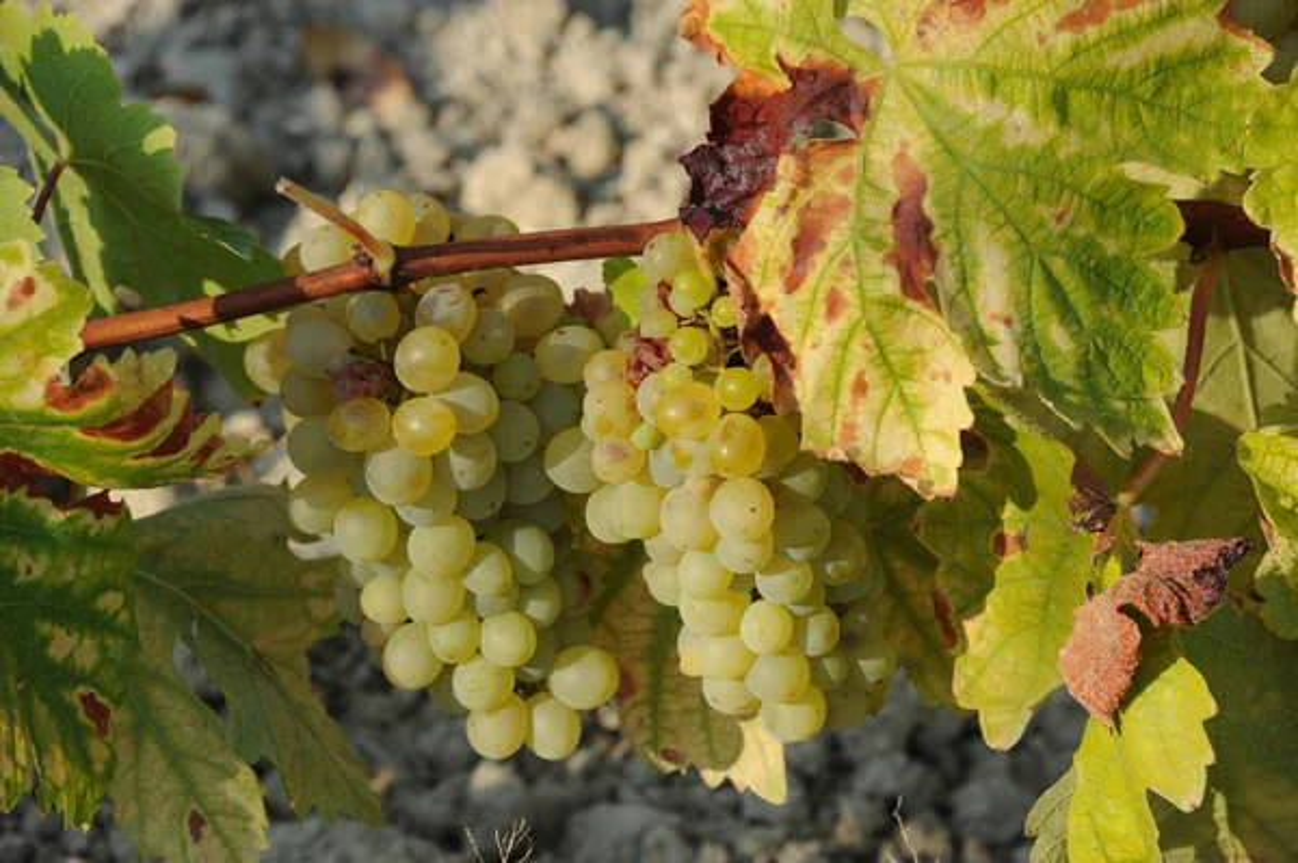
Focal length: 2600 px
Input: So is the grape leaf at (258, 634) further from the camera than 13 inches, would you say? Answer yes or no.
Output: Yes
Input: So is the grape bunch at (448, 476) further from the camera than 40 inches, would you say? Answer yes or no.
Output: No
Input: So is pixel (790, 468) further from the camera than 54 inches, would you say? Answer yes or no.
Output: No
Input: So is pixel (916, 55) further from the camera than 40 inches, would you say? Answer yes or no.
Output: No
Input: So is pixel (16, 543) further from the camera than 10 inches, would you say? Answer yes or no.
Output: Yes
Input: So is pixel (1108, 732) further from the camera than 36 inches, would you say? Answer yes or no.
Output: No
